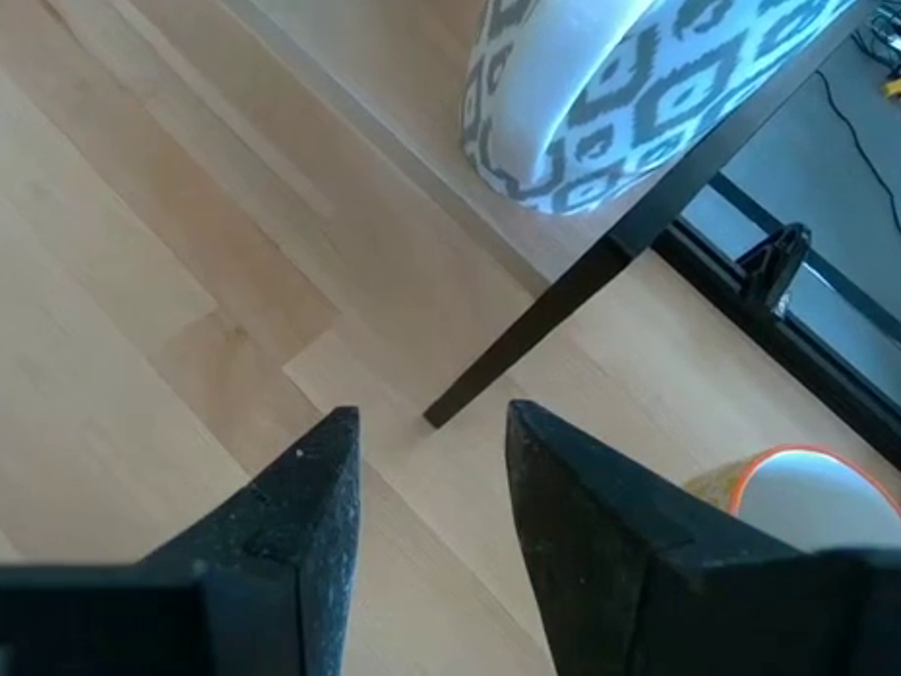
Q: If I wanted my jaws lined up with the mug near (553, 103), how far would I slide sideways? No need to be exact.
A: 3 centimetres to the right
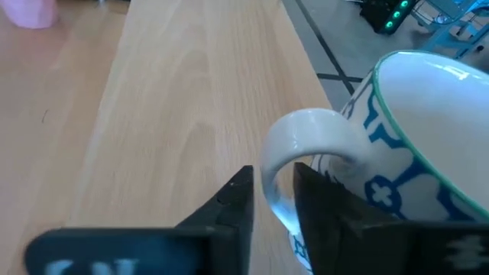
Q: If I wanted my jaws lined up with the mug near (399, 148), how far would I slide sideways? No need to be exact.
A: 3 centimetres to the right
